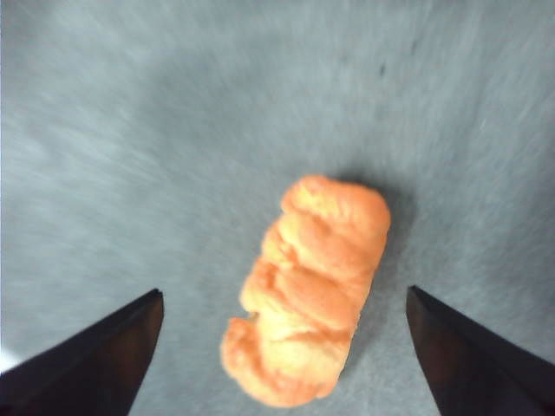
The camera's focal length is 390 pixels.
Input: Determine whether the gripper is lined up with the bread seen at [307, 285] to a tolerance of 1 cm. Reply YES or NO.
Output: NO
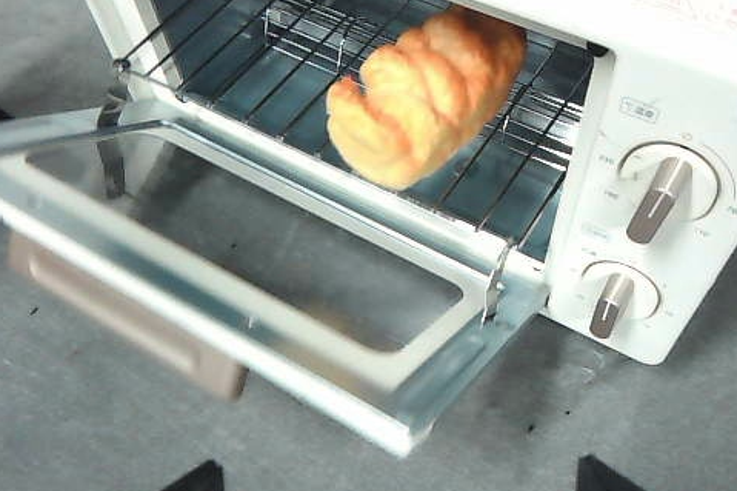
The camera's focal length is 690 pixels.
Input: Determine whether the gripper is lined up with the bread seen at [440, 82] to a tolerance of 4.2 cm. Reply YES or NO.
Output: NO
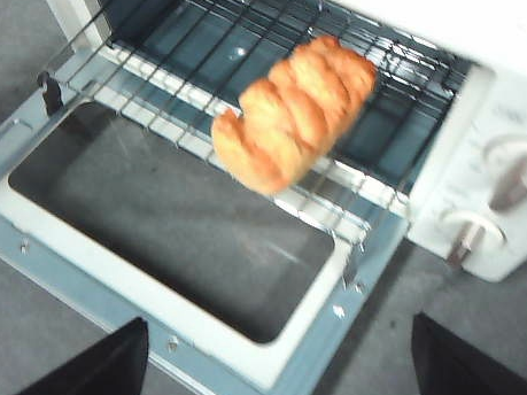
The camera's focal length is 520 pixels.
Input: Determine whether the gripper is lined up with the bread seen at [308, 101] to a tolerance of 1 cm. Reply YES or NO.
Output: NO
